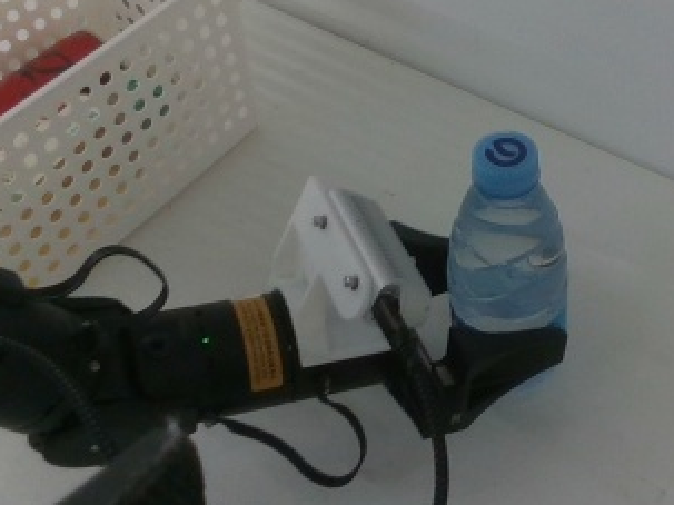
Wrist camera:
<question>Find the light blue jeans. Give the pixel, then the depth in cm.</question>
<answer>I can't tell, because I don't see any light blue jeans.</answer>
<question>What depth does the camera see the basket at (167, 18) at? Reply in plain English.</question>
<answer>It's roughly 60.8 cm from the lens.</answer>
